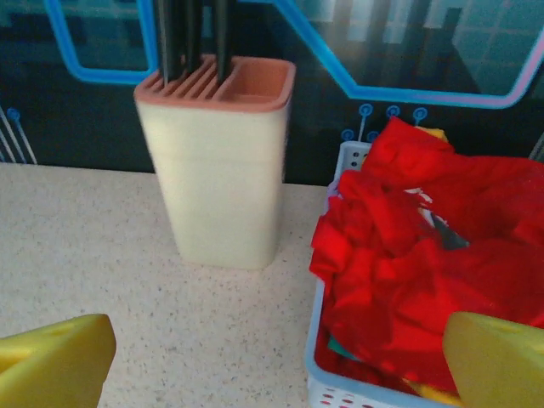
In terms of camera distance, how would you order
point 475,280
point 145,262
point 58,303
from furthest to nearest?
point 145,262 > point 58,303 > point 475,280

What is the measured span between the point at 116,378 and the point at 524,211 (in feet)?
1.279

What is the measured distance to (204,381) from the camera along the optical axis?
29.2 centimetres

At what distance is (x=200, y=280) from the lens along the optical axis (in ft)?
1.235

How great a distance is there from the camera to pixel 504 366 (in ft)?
0.232

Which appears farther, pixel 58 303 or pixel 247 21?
pixel 247 21

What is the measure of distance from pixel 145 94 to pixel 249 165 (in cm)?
10.2

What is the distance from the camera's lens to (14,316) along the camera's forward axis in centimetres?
33.3

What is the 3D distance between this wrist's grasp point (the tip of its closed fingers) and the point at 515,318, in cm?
20.0

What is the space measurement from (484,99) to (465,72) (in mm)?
47

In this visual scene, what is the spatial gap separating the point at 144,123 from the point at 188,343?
0.207 meters

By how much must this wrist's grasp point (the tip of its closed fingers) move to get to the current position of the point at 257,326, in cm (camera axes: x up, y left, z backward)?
(-8.5, 1.7, -24.1)

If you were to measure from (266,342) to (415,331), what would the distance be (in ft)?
0.467

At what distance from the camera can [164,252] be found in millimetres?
406

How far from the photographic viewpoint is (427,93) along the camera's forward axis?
1.412ft

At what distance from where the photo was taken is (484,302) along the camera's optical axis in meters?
0.226

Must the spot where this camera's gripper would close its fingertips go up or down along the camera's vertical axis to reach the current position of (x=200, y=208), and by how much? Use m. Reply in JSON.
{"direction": "up", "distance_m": 0.033}

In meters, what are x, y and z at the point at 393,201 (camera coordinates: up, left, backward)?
(0.006, -0.116, -0.322)

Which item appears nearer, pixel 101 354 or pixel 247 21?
pixel 101 354

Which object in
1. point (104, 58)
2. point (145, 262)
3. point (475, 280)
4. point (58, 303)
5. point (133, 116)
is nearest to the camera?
point (475, 280)

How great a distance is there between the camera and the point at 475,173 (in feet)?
1.349

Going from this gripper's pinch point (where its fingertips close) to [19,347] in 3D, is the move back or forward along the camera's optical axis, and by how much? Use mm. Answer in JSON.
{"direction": "back", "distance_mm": 20}

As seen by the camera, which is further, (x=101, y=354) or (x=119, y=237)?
(x=119, y=237)

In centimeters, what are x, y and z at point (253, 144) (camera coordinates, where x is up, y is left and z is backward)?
(5.2, 1.6, -27.6)

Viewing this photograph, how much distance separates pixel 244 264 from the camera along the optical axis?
1.254 feet

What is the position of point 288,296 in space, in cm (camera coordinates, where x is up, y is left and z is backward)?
(-9.7, -1.7, -36.3)

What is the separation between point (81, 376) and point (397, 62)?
0.446 metres
